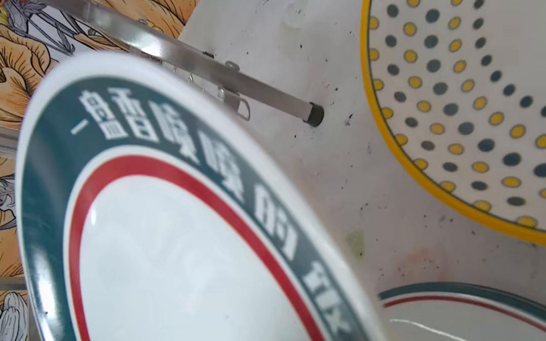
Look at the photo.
The distance separating the surface at 54,312 and the surface at 35,64 is roughly 0.571 m.
The camera's distance to the surface at 35,64 is greater than its distance to the surface at 33,219 by 0.467 m.
Of the two, the surface at 206,202 and the surface at 516,158, the one nearest the camera is the surface at 206,202.
The surface at 541,46 has a depth from the camera of 0.150 m.
From the viewpoint of this photo, the surface at 283,179 is 0.063 m away.
